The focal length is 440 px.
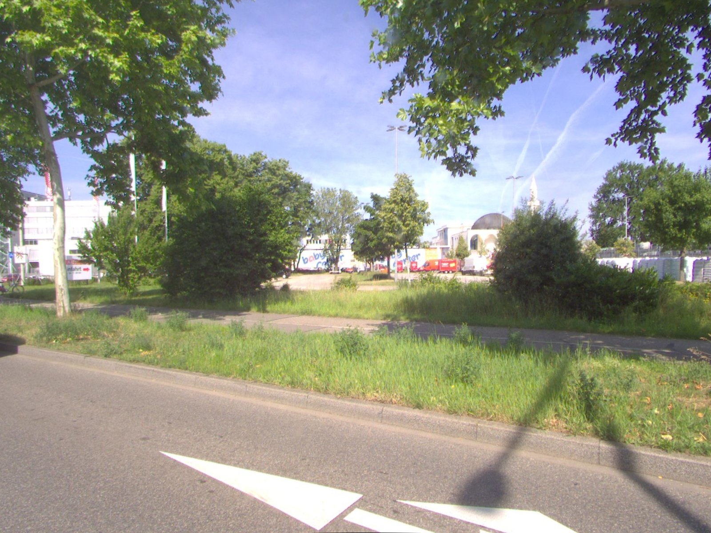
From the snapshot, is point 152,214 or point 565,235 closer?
point 565,235

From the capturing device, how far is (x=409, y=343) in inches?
267

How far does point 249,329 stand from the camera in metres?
11.0

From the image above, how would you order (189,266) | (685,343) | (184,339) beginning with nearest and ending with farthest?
(184,339) < (685,343) < (189,266)

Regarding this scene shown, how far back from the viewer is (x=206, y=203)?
14701mm

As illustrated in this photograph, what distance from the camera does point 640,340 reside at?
373 inches

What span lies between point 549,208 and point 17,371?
13.1 meters

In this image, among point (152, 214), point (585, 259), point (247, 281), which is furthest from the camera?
point (152, 214)

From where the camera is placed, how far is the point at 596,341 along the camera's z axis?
368 inches

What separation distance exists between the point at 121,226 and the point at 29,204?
172 inches

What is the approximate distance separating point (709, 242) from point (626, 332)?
23.2 meters

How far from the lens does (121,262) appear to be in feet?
79.8

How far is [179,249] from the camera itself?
20.6 metres

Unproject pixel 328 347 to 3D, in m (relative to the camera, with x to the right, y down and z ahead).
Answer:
(-0.48, 1.38, 7.74)

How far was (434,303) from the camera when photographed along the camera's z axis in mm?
14066

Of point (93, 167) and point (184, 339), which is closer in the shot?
point (184, 339)

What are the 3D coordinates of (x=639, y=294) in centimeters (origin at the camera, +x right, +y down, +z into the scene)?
(740, 71, 1124)

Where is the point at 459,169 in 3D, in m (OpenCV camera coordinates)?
(1.64, -1.46, 6.88)

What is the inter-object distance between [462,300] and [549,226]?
331 cm

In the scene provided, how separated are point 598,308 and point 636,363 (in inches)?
226

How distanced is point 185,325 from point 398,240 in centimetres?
1375

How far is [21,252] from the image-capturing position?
43.0m

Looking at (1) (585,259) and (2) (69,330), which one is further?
(1) (585,259)
